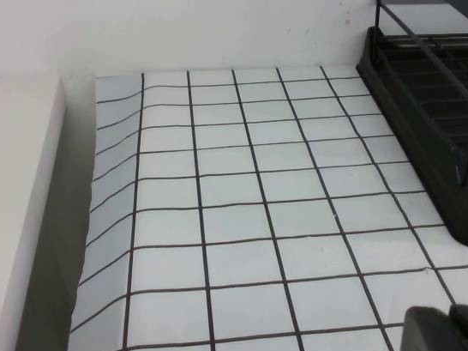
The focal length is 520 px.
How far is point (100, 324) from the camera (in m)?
0.330
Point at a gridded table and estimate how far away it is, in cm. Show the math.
Location: (243, 223)
Edge pixels: (87, 239), (452, 239)
Span in pixels = 452 - 87 = 365 px
True span ≈ 27.1 cm
Distance from the camera = focal length · true span / span in pixels = 520 · 27.1 / 365 = 38.6 cm
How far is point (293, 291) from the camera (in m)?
0.348
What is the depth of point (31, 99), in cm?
56.3
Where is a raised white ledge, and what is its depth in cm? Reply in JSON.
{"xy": [11, 215], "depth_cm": 41.0}
